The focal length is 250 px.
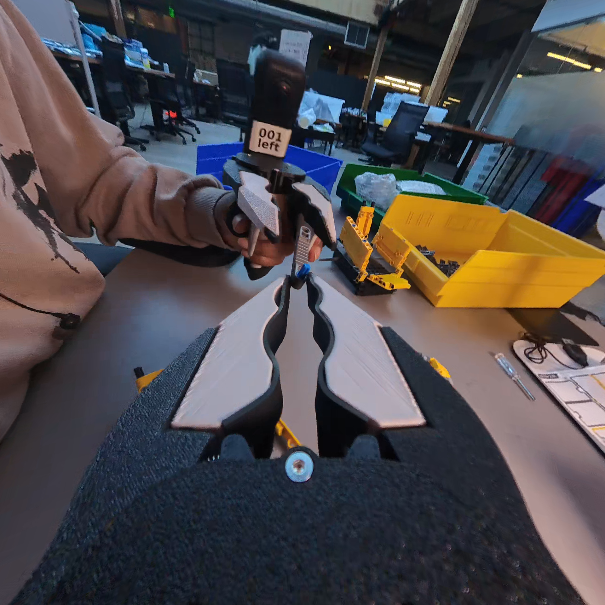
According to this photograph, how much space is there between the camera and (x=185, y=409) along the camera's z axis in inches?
2.61

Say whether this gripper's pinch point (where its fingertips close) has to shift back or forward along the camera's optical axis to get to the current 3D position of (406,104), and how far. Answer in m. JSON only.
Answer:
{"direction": "forward", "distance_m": 3.137}

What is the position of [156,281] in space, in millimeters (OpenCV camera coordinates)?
(-181, -26, 315)

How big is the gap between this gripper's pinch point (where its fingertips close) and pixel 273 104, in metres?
0.188

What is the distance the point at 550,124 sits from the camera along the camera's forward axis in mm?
3870

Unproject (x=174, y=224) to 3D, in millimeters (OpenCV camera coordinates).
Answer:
(-171, -104, 339)

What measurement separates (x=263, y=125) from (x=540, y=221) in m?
5.491

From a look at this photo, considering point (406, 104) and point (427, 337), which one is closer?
point (427, 337)

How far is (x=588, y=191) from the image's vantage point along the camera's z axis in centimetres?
350.4

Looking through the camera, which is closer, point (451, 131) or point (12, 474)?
point (12, 474)

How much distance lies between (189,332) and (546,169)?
5.837m

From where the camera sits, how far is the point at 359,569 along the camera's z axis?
3.9 centimetres

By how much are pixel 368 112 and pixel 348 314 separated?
190.16 inches

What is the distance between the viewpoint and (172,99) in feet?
12.081

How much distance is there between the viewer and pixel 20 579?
0.124m

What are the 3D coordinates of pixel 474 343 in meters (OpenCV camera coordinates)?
(0.224, 0.053, 0.330)

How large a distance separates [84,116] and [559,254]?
2.412 feet

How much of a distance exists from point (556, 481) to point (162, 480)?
0.305 metres

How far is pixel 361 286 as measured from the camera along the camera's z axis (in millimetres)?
358

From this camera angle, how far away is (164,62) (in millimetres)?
3682

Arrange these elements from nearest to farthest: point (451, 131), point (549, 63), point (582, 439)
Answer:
point (582, 439) < point (451, 131) < point (549, 63)

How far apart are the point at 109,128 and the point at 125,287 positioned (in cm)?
21.5

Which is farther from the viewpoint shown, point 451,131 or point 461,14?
point 461,14

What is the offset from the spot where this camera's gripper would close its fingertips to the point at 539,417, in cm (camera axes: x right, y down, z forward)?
(24.0, 13.1, 10.4)

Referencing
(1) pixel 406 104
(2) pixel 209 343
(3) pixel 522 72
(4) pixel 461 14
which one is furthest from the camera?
(3) pixel 522 72

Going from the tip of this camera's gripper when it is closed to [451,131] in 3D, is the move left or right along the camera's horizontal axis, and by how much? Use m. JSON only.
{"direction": "right", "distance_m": 1.655}

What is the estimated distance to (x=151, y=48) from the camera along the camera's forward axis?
170.66 inches
